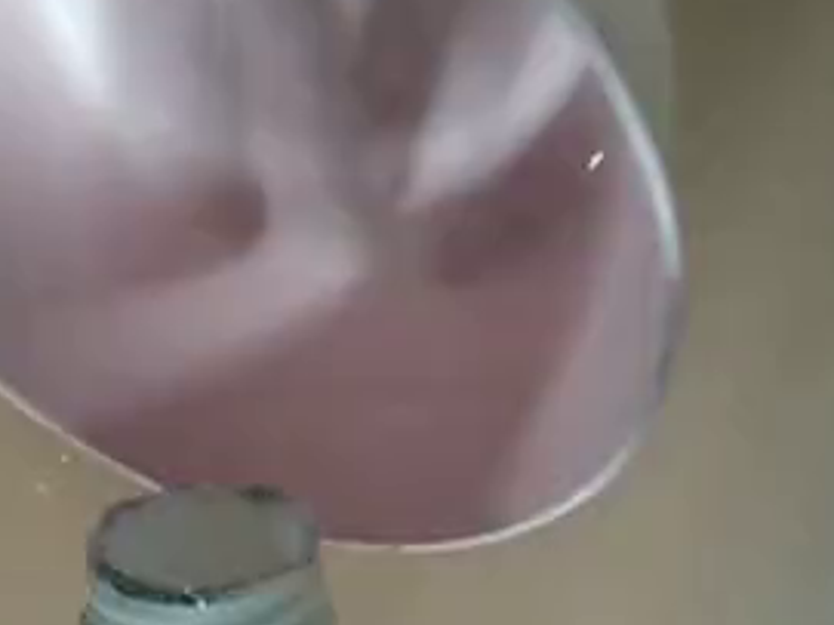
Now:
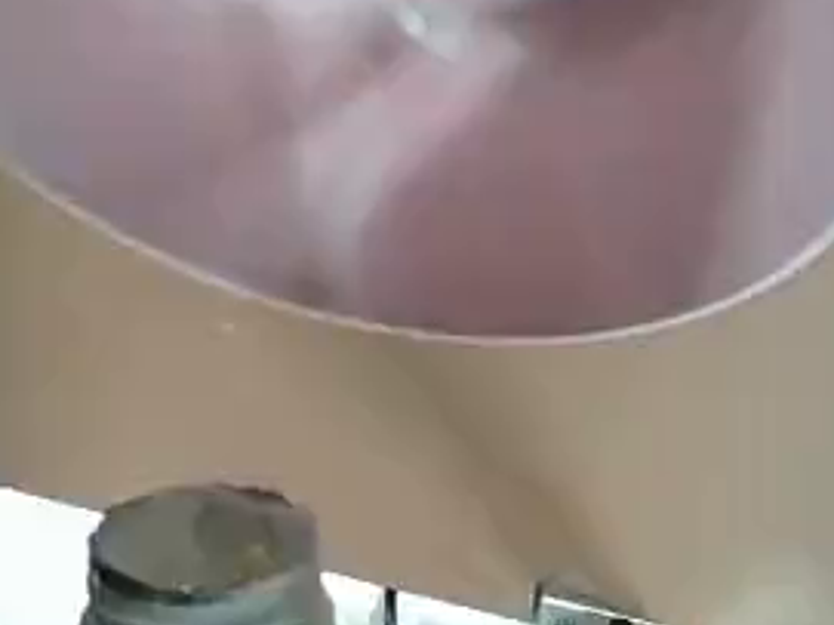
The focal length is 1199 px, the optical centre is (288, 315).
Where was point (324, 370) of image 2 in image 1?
hidden
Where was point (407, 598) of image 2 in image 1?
out of view
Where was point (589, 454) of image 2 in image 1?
out of view
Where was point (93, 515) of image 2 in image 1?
out of view
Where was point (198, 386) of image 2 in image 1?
out of view
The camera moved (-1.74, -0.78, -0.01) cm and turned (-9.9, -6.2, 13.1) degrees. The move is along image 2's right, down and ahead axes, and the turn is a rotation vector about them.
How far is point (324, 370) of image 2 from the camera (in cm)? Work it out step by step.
In image 1: hidden, so can't triangulate
Estimated depth ≈ 55.8 cm
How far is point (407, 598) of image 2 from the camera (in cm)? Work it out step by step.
In image 1: out of view, so can't triangulate
Estimated depth ≈ 65.2 cm
